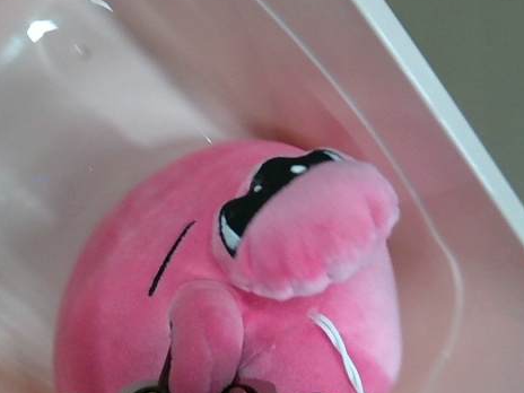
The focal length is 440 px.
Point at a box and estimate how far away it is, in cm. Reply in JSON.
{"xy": [47, 64], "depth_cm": 24.8}
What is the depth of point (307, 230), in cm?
15.5
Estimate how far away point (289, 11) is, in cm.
18.2
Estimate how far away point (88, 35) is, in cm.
25.5
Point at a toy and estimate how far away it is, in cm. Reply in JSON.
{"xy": [244, 259], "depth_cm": 15.3}
